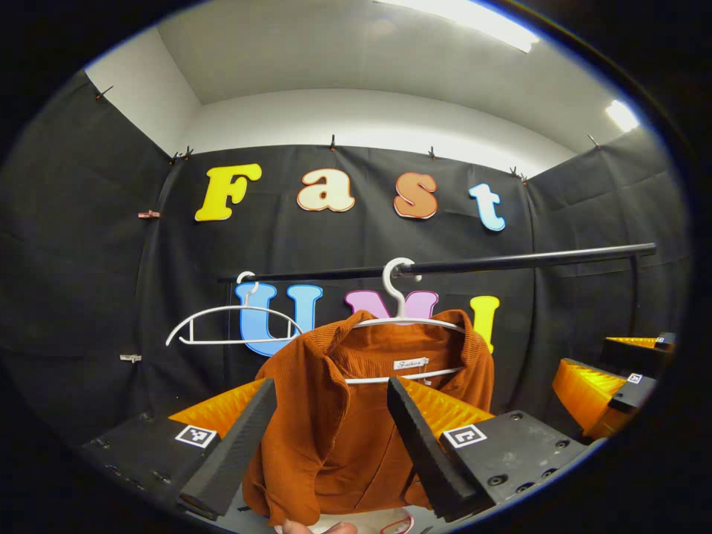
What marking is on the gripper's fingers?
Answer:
Black-and-white square markers
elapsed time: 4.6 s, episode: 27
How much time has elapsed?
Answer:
The elapsed time is 4.6 s.
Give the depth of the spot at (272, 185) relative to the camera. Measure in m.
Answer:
0.913 metres
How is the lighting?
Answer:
Bright, from ceiling lights
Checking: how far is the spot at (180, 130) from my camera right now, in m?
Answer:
1.269 metres
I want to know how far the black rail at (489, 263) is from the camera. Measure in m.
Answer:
0.258 metres
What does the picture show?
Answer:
A fisheye view of a gripper in front of a rust-orange garment on a white hanger, with a clothes rail and colourful letters on a black curtain behind it.
